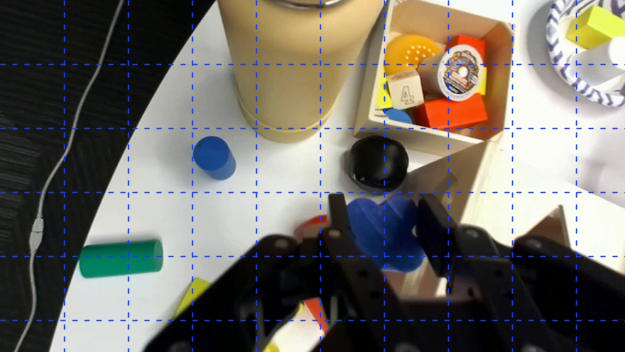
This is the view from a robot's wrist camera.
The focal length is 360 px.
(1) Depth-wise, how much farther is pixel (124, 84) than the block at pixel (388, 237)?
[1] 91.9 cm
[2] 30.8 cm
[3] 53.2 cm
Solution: 1
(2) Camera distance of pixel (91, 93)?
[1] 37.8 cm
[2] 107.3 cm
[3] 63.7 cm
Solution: 2
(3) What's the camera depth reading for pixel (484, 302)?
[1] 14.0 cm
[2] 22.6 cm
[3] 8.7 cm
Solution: 3
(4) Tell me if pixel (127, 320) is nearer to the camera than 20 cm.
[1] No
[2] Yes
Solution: 1
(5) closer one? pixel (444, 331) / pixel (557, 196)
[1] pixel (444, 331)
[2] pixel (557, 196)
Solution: 1
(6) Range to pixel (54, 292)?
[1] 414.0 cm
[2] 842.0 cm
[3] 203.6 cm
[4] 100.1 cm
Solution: 4
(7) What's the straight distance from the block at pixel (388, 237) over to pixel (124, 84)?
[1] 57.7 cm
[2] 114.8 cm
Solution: 2
